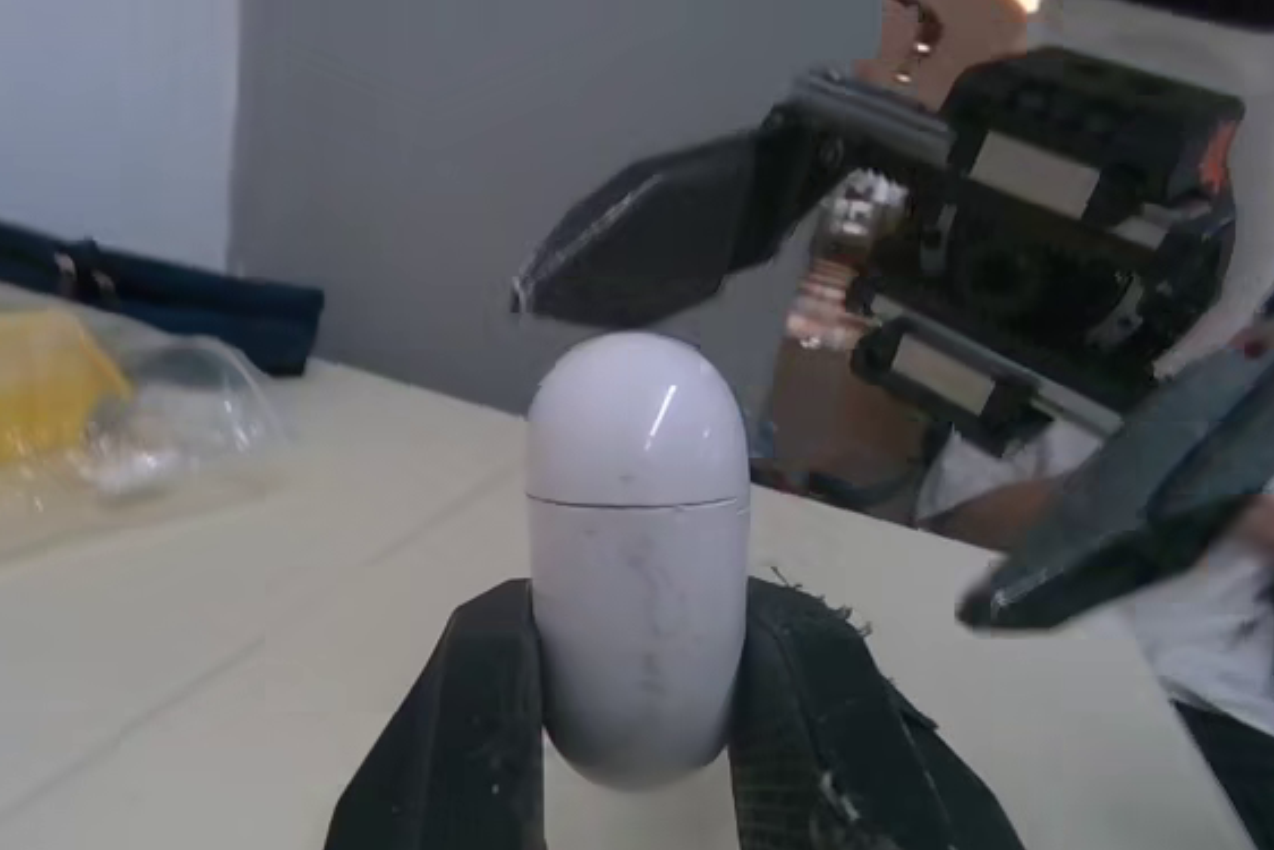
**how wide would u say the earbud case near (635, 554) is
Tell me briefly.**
My estimate is 1.9 cm.

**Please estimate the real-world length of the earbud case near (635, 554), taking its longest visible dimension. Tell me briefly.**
It's 4.2 cm long.

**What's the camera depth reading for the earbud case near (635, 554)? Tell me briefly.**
Estimated at 7.6 cm.

